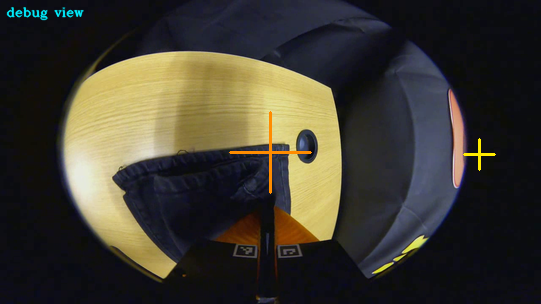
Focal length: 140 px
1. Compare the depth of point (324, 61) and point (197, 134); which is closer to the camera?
The closer one is point (197, 134).
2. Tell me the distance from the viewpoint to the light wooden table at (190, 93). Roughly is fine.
About 11cm from the camera.
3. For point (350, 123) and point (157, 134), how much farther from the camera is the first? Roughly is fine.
Depth difference is 17cm.
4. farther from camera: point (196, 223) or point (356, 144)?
I'd go with point (356, 144).
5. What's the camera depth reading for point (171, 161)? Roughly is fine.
About 10cm.
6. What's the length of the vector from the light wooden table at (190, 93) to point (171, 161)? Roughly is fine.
Looks like 8cm.
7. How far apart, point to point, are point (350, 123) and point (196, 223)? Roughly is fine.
I get 35cm.
